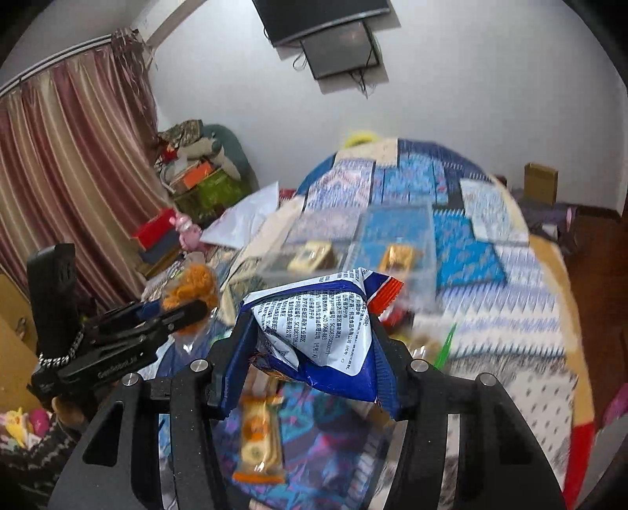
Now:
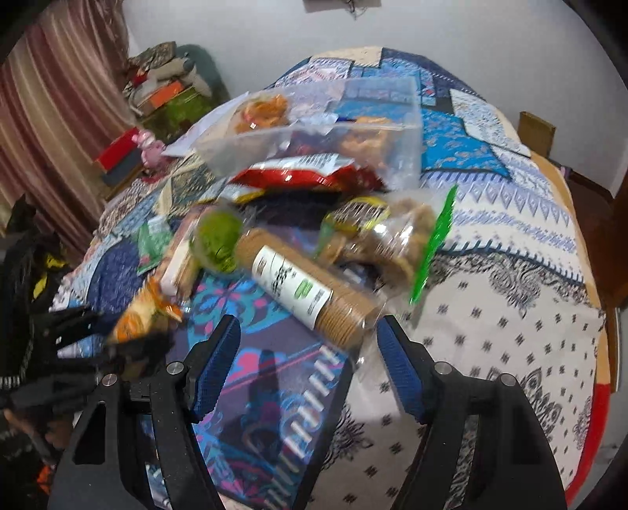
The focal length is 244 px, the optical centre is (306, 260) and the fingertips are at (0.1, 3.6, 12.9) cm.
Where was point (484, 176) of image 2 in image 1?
[485, 286]
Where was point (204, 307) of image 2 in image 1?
[288, 404]
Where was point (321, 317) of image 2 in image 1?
[371, 412]
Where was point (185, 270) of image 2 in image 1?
[270, 380]
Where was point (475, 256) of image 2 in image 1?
[471, 358]
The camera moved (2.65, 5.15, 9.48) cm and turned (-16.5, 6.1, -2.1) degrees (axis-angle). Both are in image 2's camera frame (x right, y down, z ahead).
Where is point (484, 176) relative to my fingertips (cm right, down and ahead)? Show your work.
Same point in image 1: (485, 286)
Lens distortion: too large to triangulate
Estimated depth ≈ 19.0 cm
Right of the camera ≈ 18.4 cm
Down from the camera ≈ -8.6 cm
From the fingertips = (right, down, depth) - fingertips = (18.4, -8.6, 19.0) - (0.1, 3.6, 12.9) = (18.3, -12.2, 6.1) cm
Would the fingertips close on that exact spot? no
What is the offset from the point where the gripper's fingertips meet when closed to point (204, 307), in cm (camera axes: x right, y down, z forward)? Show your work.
Same point in image 1: (288, 404)
Lens distortion: large, but it has little effect on this depth
Without the rotation = (288, 404) rotated by (16.5, -6.1, 2.1) degrees = (261, 321)
Disparity in x = 261 - 204 = 57 px
Pixels from centre = 261 - 306 = -45 px
Depth = (focal length × move right - pixels from centre × move ahead) / disparity = (244 × 2.65 - (-45) × 9.48) / 57 = (646.6 - (-426.6)) / 57 = 1073.2 / 57 = 18.8 cm
Right of the camera ≈ -8.5 cm
Down from the camera ≈ 3.9 cm
From the fingertips = (right, down, depth) - fingertips = (-8.5, 3.9, 18.8) - (0.1, 3.6, 12.9) = (-8.6, 0.3, 5.9) cm
Would the fingertips close on that exact spot? no
